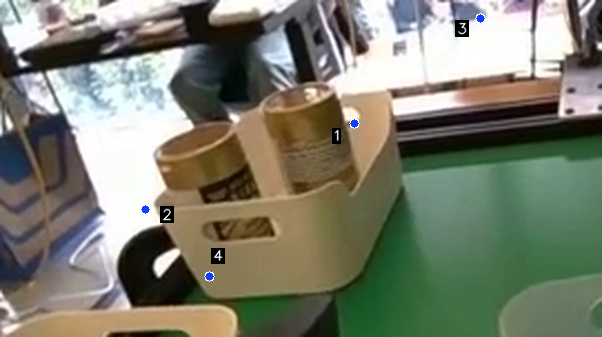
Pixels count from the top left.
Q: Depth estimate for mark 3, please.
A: Somewhere near 3.30 m.
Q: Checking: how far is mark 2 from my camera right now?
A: Its depth is about 3.10 m.
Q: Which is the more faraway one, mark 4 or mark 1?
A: Mark 1, it's more distant.
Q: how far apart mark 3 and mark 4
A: Best guess: 3.01 m.
